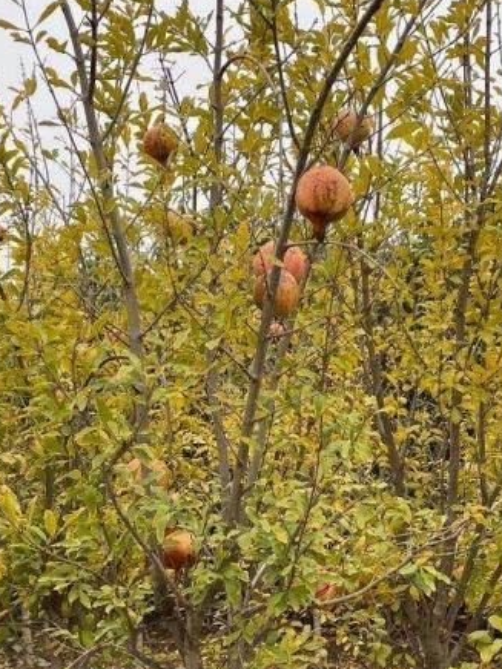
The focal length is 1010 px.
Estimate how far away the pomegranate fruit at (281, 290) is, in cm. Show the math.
Opposite edges: (281, 266), (281, 320)
Real size ≈ 14.7 cm
Size in the image = 320 - 266 = 54 px
Depth = focal length * real size / size in the image = 1010 * 14.7 / 54 = 274.9 cm
